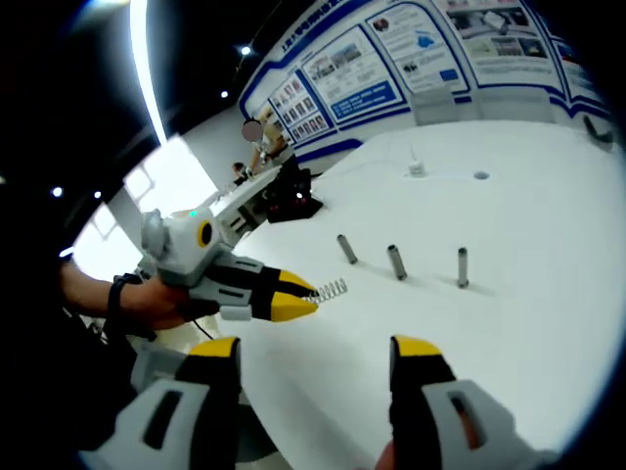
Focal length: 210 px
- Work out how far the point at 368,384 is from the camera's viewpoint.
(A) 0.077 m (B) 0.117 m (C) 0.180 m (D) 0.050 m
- C
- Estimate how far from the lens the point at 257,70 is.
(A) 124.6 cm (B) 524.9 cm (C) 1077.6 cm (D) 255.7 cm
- D
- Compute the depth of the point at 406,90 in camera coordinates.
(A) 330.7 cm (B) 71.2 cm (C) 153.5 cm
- C
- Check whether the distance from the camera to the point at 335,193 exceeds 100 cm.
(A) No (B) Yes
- A
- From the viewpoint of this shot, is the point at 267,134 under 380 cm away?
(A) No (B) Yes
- B
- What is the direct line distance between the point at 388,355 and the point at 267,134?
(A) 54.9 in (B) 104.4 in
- B
